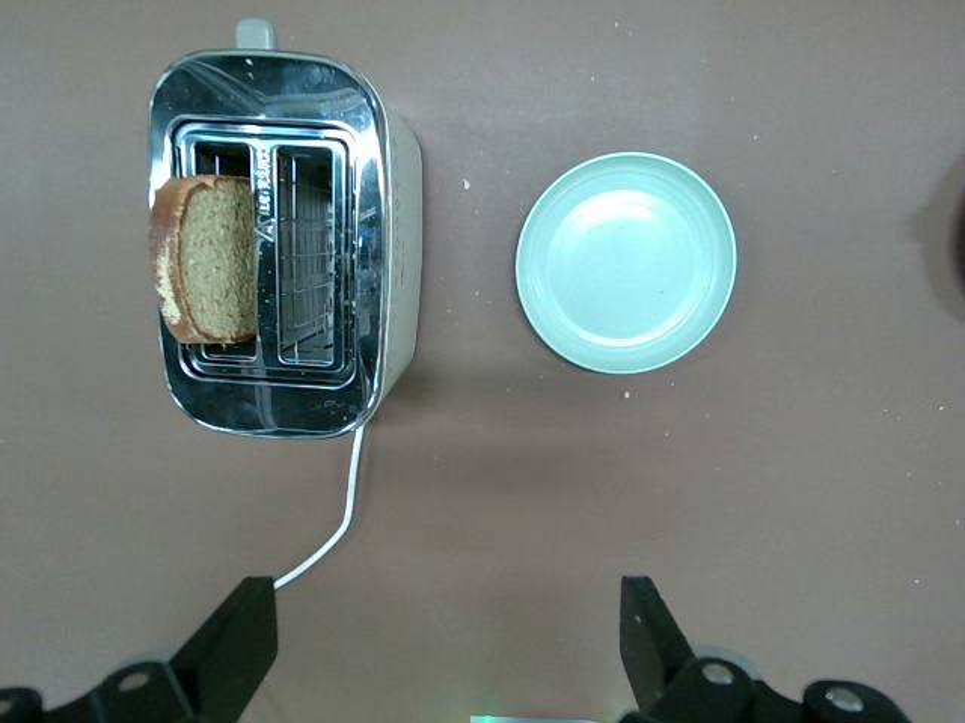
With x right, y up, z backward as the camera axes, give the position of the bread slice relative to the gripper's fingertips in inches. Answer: (-6.2, 6.0, -7.1)
